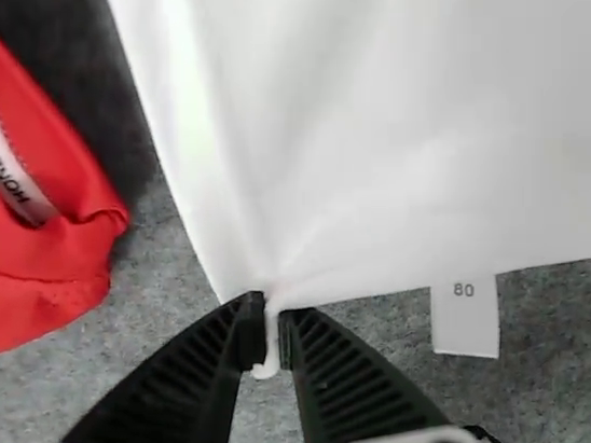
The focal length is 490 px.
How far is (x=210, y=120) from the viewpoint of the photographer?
121mm

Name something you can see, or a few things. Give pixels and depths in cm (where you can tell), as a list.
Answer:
- white shirt (388, 127): 12.6 cm
- red shirt (23, 235): 11.7 cm
- small white size tag (466, 315)

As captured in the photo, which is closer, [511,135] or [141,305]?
[511,135]

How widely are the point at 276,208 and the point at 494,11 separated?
0.07 meters

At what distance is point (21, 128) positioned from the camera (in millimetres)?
112

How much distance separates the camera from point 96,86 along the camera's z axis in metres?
0.12

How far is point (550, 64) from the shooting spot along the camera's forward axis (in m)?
0.12

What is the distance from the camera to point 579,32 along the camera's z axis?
11.9 centimetres

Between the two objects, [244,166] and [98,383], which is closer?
[244,166]

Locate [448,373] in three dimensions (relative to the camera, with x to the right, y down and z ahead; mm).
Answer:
(55, 55, 177)

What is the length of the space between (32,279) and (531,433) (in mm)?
185

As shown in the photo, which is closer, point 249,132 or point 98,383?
point 249,132

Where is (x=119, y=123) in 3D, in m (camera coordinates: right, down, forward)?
(-0.047, -0.026, 0.129)

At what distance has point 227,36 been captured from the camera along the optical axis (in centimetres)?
11.3

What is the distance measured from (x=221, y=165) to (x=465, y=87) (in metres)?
0.06

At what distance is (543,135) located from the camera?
12.7 centimetres

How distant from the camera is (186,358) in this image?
102 millimetres

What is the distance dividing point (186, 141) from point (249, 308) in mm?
45
